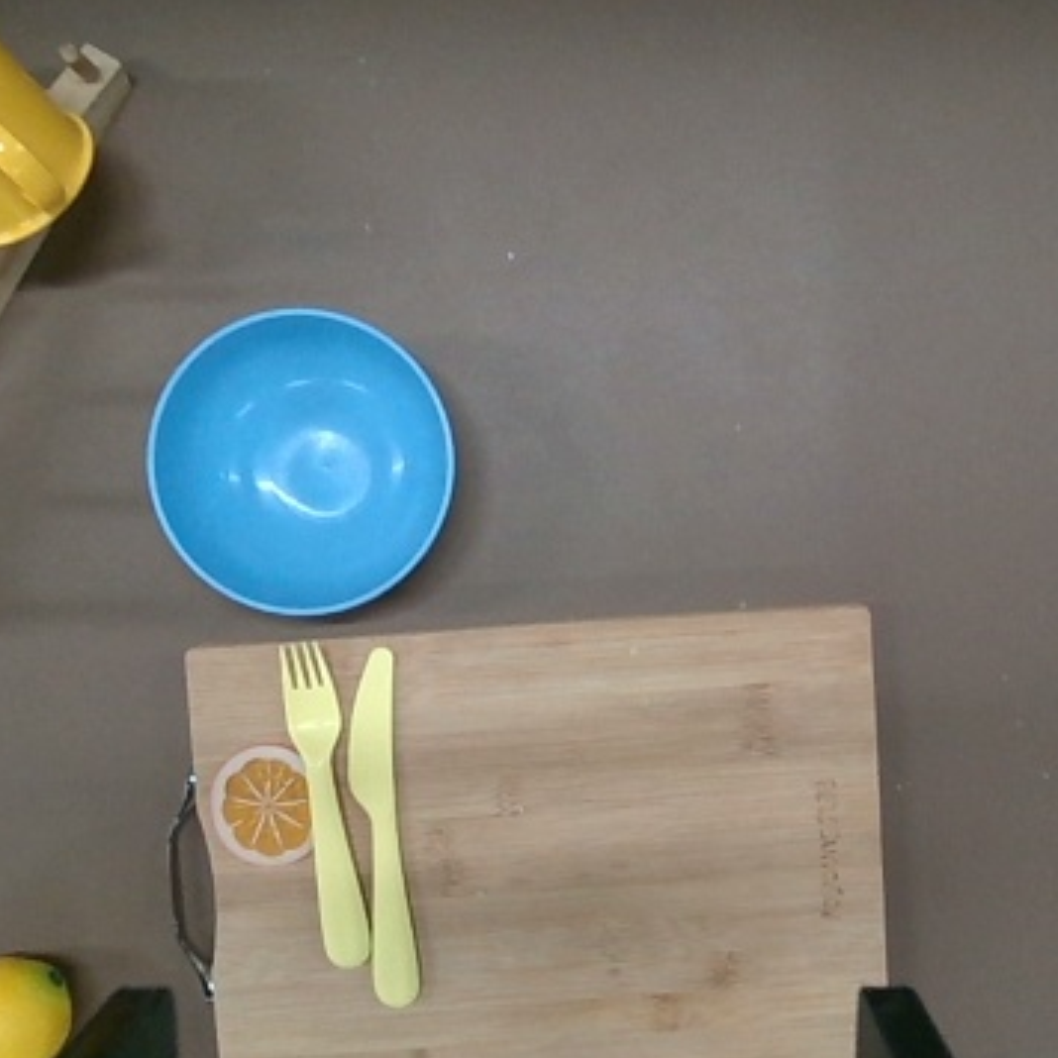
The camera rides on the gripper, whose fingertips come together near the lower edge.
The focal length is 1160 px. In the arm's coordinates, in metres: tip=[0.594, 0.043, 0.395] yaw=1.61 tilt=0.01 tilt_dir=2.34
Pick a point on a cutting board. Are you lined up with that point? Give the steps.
Cutting board: at (637, 800)
Spot straight below the gripper: (563, 642)
Gap right in the picture ≈ 0.034 m
Gap up in the picture ≈ -0.077 m
Picture right, in the arm's axes = (cos(yaw), sin(yaw)) = (cos(1.61), sin(1.61)) = (-0.039, 0.999)
Picture up, in the arm's axes = (-sin(yaw), cos(yaw)) = (-0.999, -0.039)
Move = gap right × picture right + gap up × picture up = 0.034 × (-0.039, 0.999) + (-0.077) × (-0.999, -0.039) = (0.076, 0.037) m
New position = tip + move = (0.594, 0.043) + (0.076, 0.037) = (0.670, 0.080) m
Length of the move = √(0.076² + 0.037²) = 0.085 m
Lined up (within 0.02 m)? 0.085 ≥ 0.02, so no
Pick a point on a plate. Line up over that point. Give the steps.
Plate: at (301, 459)
Spot straight below the gripper: (563, 642)
Gap right in the picture ≈ -0.125 m
Gap up in the picture ≈ 0.090 m
Picture right, in the arm's axes = (cos(yaw), sin(yaw)) = (cos(1.61), sin(1.61)) = (-0.039, 0.999)
Picture up, in the arm's axes = (-sin(yaw), cos(yaw)) = (-0.999, -0.039)
Move = gap right × picture right + gap up × picture up = -0.125 × (-0.039, 0.999) + 0.090 × (-0.999, -0.039) = (-0.085, -0.128) m
New position = tip + move = (0.594, 0.043) + (-0.085, -0.128) = (0.509, -0.085) m
Length of the move = √((-0.085)² + (-0.128)²) = 0.154 m
Lined up already (within 0.02 m)? 0.154 ≥ 0.02, so no
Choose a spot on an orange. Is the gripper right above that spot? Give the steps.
Orange: at (263, 803)
Spot straight below the gripper: (563, 642)
Gap right in the picture ≈ -0.146 m
Gap up in the picture ≈ -0.074 m
Picture right, in the arm's axes = (cos(yaw), sin(yaw)) = (cos(1.61), sin(1.61)) = (-0.039, 0.999)
Picture up, in the arm's axes = (-sin(yaw), cos(yaw)) = (-0.999, -0.039)
Move = gap right × picture right + gap up × picture up = -0.146 × (-0.039, 0.999) + (-0.074) × (-0.999, -0.039) = (0.080, -0.143) m
New position = tip + move = (0.594, 0.043) + (0.080, -0.143) = (0.674, -0.100) m
Length of the move = √(0.080² + (-0.143)²) = 0.164 m
Lined up (within 0.02 m)? 0.164 ≥ 0.02, so no
